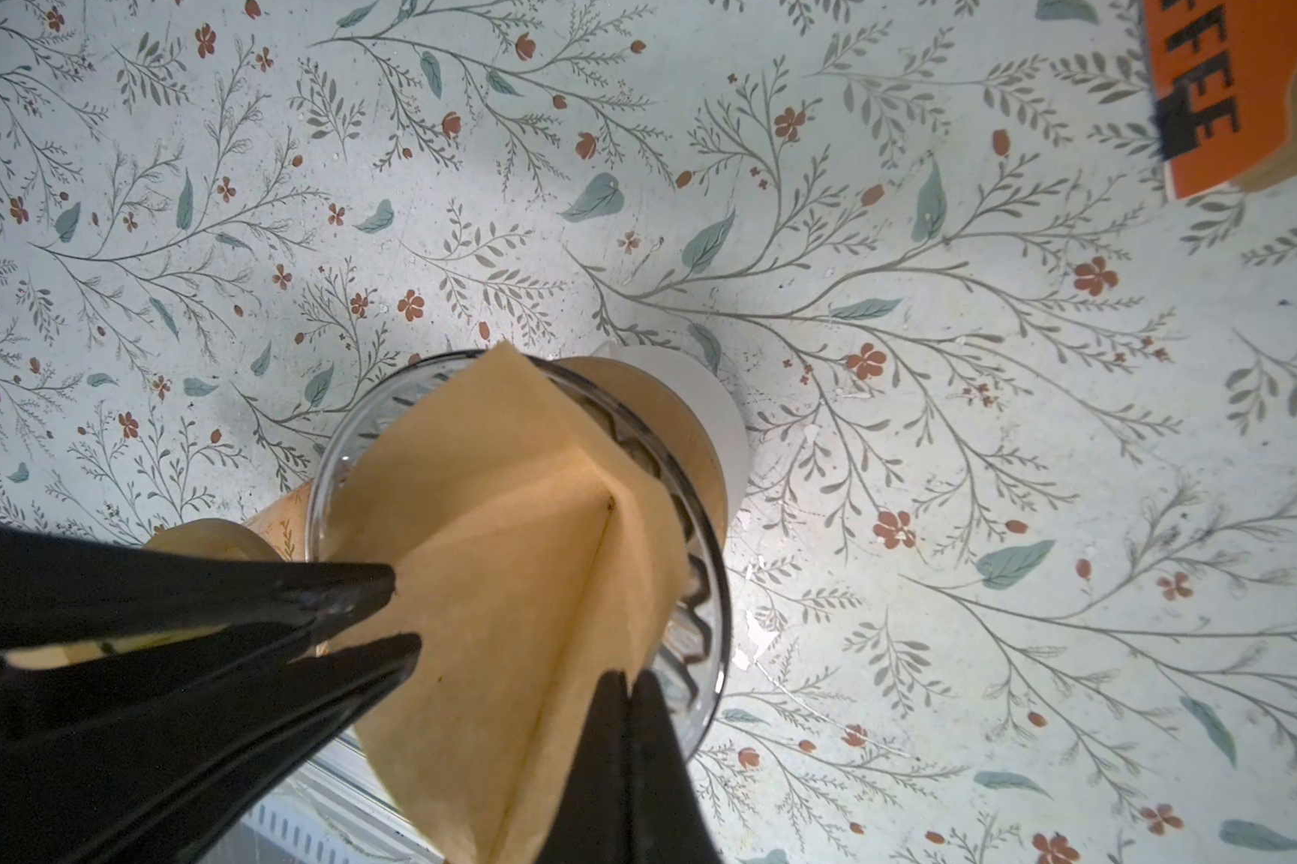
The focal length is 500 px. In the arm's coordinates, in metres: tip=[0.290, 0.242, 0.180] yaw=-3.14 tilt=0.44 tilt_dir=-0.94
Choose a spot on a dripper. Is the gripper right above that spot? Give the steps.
Dripper: at (710, 595)
Going straight down, the gripper lands at: (716, 478)
Offset right in the picture ~ 0.013 m
Offset up in the picture ~ 0.015 m (measured parallel to the ground, though from here the point appears below the landing spot)
Picture right, in the arm's axes = (cos(yaw), sin(yaw)) = (cos(-3.14), sin(-3.14)) = (-1.000, -0.002)
Picture up, in the arm's axes = (-sin(yaw), cos(yaw)) = (0.002, -1.000)
Move = offset right * picture right + offset up * picture up = 0.013 * (-1.000, -0.002) + 0.015 * (0.002, -1.000) = (-0.013, -0.015) m
Target = tip + move = (0.290, 0.242) + (-0.013, -0.015) = (0.277, 0.227) m
Length of the move = sqrt((-0.013)**2 + (-0.015)**2) = 0.01985 m
Lined up (within 0.02 m)? 0.01985 < 0.02, so yes
